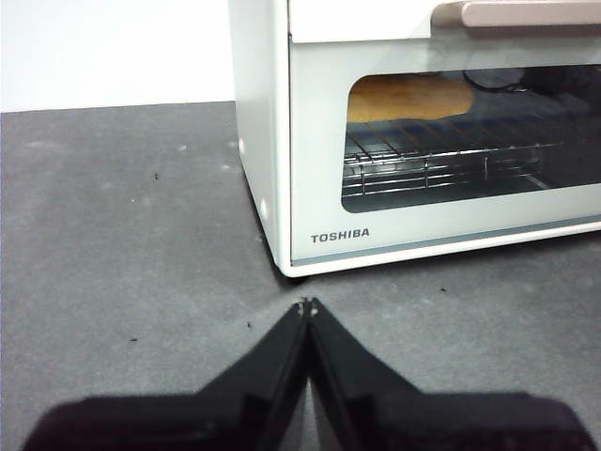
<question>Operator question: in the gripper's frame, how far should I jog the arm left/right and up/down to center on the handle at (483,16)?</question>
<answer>0.079m to the right; 0.092m up</answer>
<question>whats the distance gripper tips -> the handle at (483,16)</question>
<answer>~0.165m</answer>
